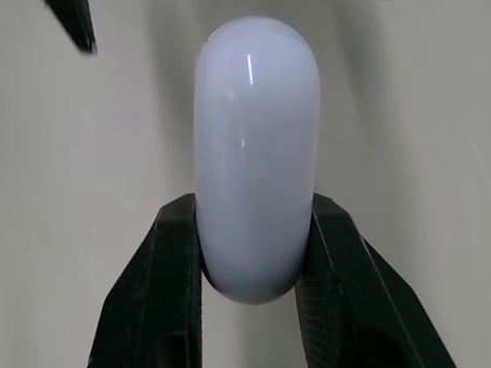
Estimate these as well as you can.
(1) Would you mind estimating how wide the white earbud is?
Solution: 2.1 cm.
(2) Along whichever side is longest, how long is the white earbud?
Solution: 5.0 cm.
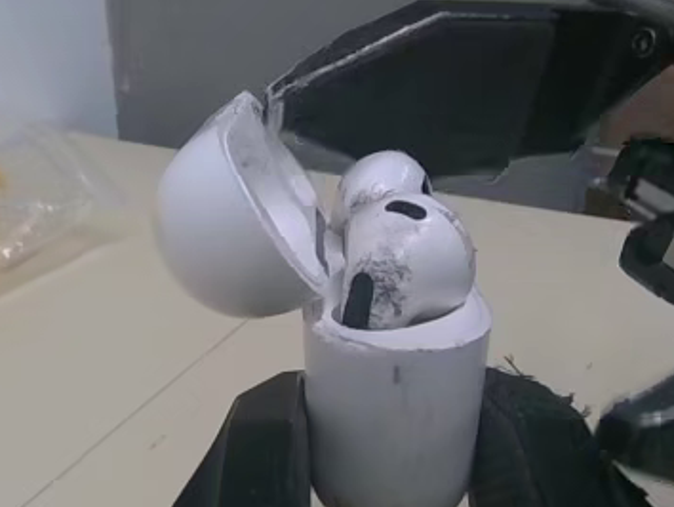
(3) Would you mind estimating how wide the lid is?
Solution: 1.8 cm.
